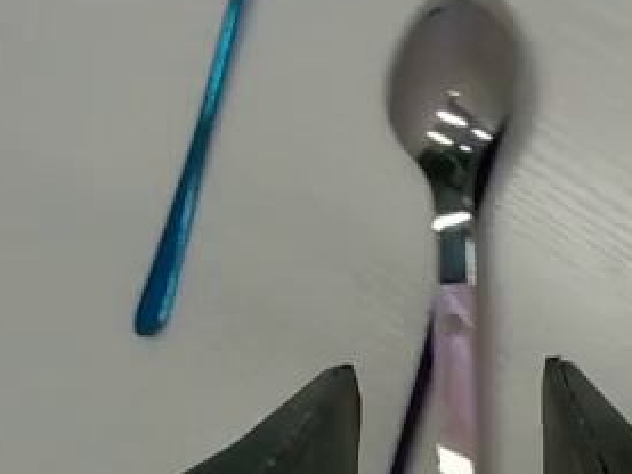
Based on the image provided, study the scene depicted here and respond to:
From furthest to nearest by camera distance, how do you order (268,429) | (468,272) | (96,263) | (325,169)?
(96,263), (325,169), (468,272), (268,429)

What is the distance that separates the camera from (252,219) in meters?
0.299

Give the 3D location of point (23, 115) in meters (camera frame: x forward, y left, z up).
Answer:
(0.345, 0.102, 0.043)

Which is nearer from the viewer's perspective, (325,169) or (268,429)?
(268,429)

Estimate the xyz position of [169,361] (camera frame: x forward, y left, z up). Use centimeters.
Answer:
(30.4, 4.6, -4.1)

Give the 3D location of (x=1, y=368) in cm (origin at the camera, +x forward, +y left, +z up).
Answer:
(33.2, 10.7, -4.6)

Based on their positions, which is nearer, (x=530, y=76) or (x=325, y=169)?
(x=530, y=76)

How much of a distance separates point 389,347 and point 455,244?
3.9 cm

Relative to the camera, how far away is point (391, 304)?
0.901ft

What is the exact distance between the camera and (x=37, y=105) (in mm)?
343

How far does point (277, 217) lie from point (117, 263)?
6.0cm

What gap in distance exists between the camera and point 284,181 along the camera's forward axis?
297 mm

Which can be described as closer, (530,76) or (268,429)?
(268,429)

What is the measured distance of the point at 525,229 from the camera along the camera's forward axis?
261mm

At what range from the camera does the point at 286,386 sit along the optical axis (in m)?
0.286

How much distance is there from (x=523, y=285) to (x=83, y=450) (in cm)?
15.7

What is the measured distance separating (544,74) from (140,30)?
0.144 metres

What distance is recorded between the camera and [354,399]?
5.57 inches

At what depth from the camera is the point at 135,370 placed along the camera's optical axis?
30.9cm

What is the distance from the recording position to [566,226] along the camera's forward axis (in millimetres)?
255

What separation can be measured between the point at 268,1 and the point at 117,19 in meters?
0.058

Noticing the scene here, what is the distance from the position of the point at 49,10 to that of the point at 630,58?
0.209 m

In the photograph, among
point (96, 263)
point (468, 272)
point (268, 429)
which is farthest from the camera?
point (96, 263)
